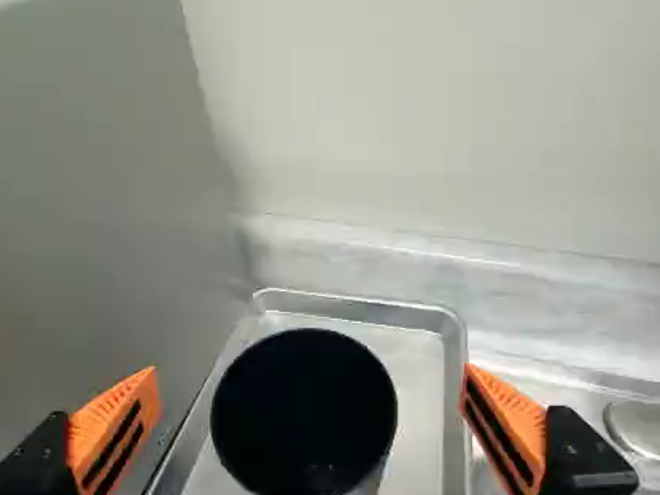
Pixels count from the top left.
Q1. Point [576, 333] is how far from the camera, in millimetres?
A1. 377

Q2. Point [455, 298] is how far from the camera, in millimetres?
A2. 389

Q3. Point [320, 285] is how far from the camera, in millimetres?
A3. 424

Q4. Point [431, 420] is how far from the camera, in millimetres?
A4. 325

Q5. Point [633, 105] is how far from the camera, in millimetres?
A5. 286

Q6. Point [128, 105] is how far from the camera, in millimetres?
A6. 215

